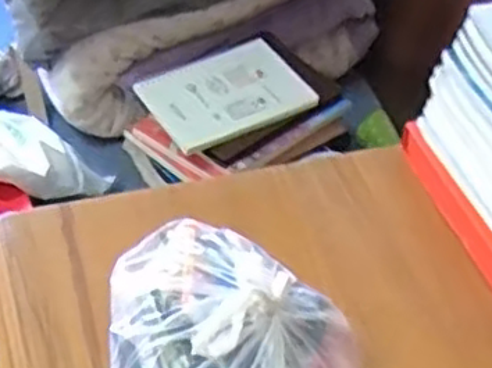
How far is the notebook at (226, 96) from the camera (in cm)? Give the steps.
Edge pixels: (157, 122), (295, 70)
Real span ≈ 19.8 cm
Span in the image = √((295 − 157)² + (122 − 70)²) = 147 px
Focal length ≈ 830 px
Depth = focal length × real span ÷ span in the image = 830 × 19.8 ÷ 147 = 111.8 cm
